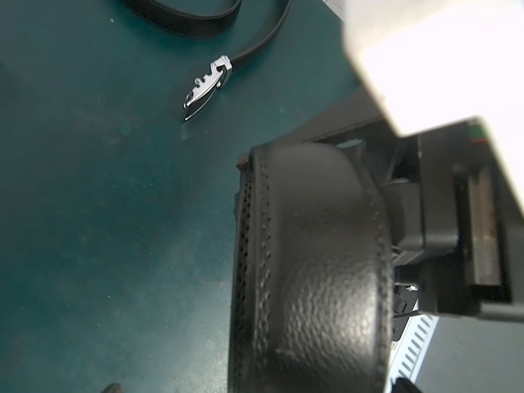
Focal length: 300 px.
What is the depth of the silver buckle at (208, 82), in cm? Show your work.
Actual span ≈ 8.3 cm
Edge pixels: (184, 109), (229, 60)
Span in pixels = √((229 - 184)² + (109 - 60)²) = 67 px
Distance = focal length × actual span / span in pixels = 300 × 8.3 / 67 = 37.2 cm
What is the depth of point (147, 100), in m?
0.360
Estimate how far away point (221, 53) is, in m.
0.403
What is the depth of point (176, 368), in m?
0.314
